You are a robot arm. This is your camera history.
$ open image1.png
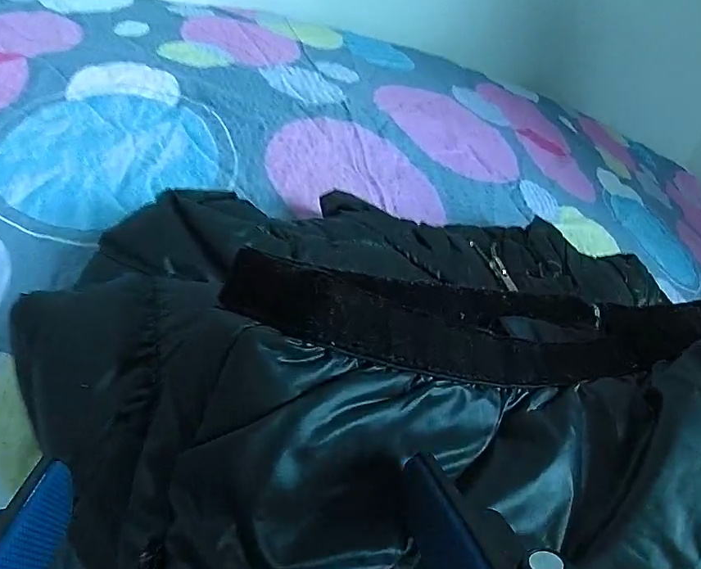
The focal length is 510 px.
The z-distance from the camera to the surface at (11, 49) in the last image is 33 centimetres.
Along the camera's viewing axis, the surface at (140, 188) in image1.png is 26 centimetres out.
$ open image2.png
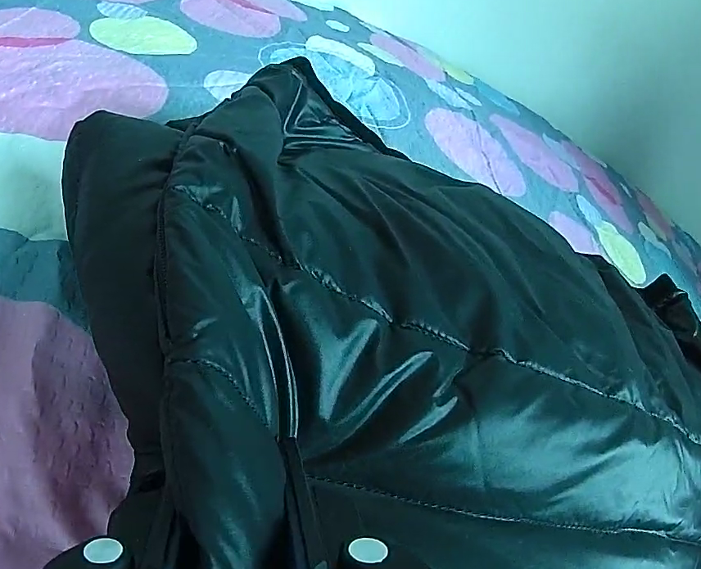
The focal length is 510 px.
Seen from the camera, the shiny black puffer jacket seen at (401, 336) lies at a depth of 14 centimetres.
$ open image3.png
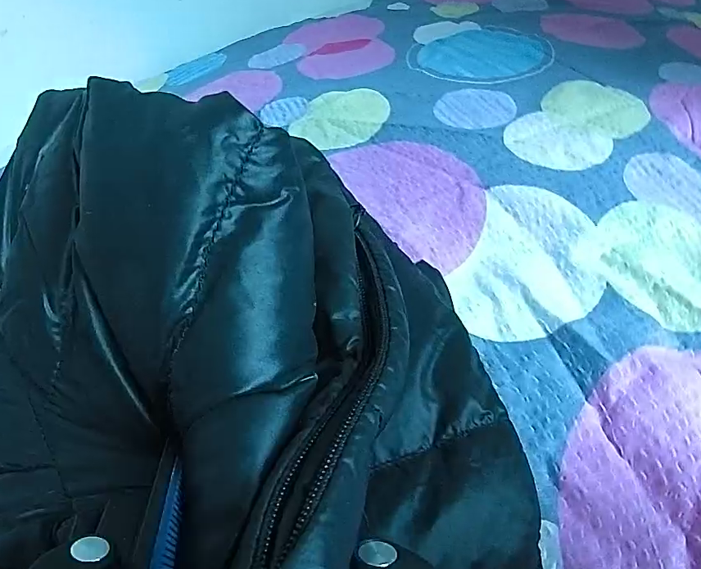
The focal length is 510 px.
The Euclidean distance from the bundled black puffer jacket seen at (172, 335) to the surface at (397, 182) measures 29 centimetres.
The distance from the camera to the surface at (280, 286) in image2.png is 13 centimetres.
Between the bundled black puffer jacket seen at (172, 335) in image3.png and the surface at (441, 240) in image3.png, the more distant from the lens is the surface at (441, 240) in image3.png.
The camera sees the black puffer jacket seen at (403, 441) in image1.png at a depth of 13 centimetres.
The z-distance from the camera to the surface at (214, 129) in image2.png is 16 centimetres.
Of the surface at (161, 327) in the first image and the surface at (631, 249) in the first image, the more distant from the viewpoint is the surface at (631, 249) in the first image.
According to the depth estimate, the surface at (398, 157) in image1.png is 39 centimetres from the camera.
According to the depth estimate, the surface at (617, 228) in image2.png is 64 centimetres from the camera.
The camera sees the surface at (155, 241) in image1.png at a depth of 20 centimetres.
